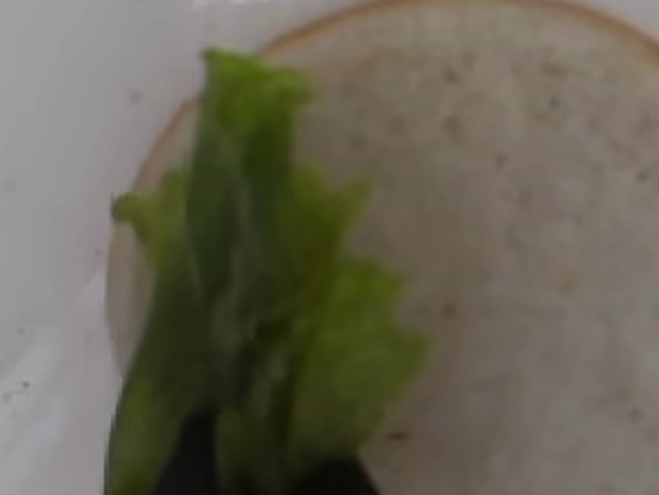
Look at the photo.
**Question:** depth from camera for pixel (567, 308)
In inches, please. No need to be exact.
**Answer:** about 6 in

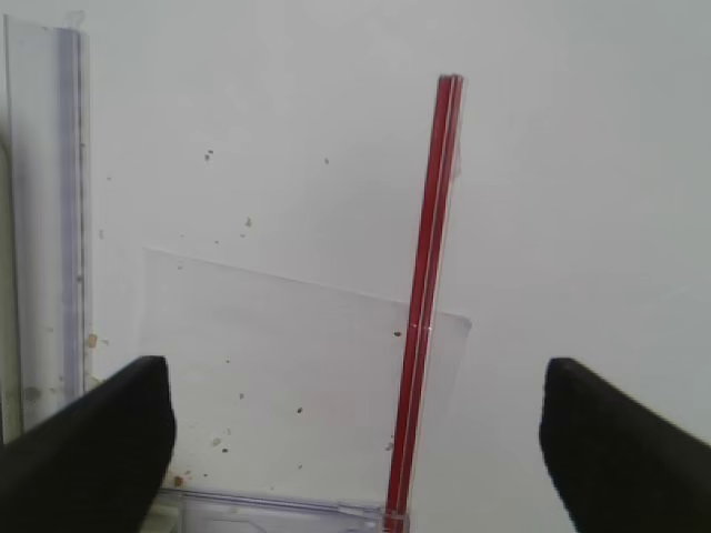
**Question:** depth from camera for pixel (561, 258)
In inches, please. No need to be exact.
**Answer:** about 10 in

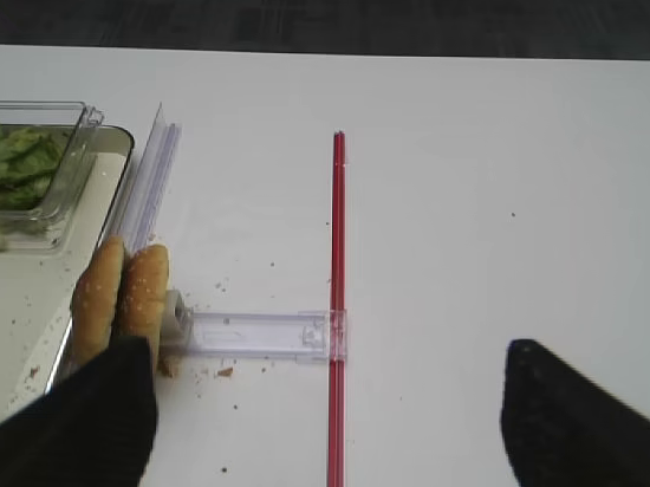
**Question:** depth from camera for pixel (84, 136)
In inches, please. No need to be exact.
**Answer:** about 20 in

